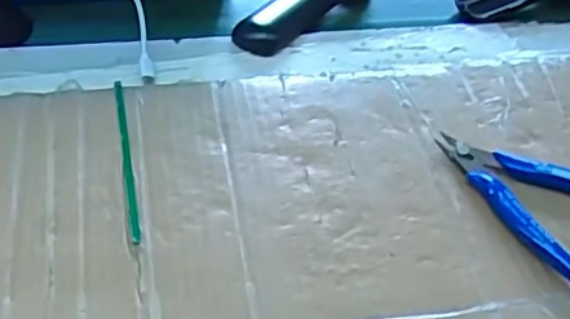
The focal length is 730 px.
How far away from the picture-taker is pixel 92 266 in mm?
397

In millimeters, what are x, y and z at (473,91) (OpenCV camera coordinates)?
(133, -48, 514)

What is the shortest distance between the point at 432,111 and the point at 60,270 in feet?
0.86

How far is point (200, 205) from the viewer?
1.406ft

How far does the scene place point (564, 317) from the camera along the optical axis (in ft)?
1.32

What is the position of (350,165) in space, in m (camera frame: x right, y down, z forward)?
(0.041, 0.004, 0.458)

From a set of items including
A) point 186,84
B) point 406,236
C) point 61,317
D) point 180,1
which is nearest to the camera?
point 61,317

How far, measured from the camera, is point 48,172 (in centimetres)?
43.4

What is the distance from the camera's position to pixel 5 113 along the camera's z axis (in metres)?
0.46

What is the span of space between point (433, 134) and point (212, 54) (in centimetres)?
16.7

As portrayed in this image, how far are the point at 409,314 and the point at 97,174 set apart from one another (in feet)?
0.65

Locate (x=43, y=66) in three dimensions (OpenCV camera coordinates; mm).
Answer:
(-170, -65, 503)

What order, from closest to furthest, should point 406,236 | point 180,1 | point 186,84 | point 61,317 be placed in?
point 61,317
point 406,236
point 186,84
point 180,1

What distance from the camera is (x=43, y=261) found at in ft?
1.30

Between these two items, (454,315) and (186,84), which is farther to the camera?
(186,84)

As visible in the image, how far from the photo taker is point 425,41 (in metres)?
0.55

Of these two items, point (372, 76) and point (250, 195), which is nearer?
point (250, 195)

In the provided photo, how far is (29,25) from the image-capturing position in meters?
0.55

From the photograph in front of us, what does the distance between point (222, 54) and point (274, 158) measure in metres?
0.11

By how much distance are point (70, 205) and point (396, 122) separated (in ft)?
0.71

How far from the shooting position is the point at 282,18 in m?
0.55

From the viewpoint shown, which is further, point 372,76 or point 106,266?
point 372,76

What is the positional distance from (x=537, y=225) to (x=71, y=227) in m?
0.27
